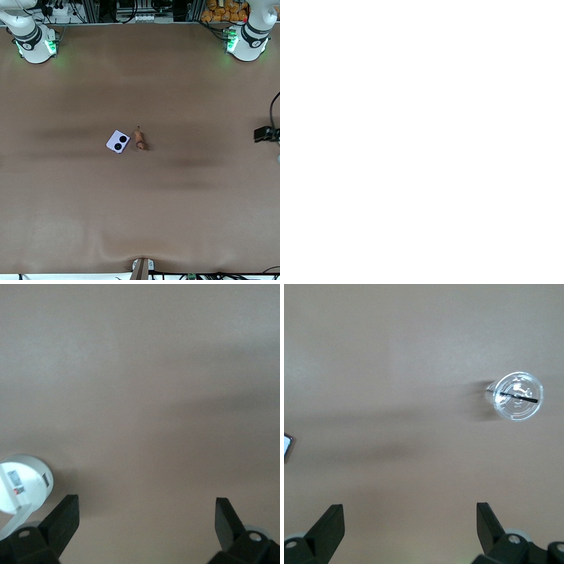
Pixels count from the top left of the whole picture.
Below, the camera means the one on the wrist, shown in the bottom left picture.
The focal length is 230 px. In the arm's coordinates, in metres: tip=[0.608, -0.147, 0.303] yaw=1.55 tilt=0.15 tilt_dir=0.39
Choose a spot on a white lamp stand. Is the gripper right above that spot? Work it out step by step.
White lamp stand: at (17, 486)
Where the gripper would land: (147, 419)
Offset right in the picture ≈ -0.261 m
Offset up in the picture ≈ -0.122 m
Picture right, in the arm's axes = (cos(yaw), sin(yaw)) = (cos(1.55), sin(1.55)) = (0.021, 1.000)
Picture up, in the arm's axes = (-sin(yaw), cos(yaw)) = (-1.000, 0.021)
Move = offset right × picture right + offset up × picture up = -0.261 × (0.021, 1.000) + (-0.122) × (-1.000, 0.021) = (0.117, -0.264) m
Target = tip + move = (0.608, -0.147) + (0.117, -0.264) = (0.725, -0.411) m
Distance to move = √(0.117² + (-0.264)²) = 0.289 m
Lined up (within 0.02 m)? 0.289 ≥ 0.02, so no
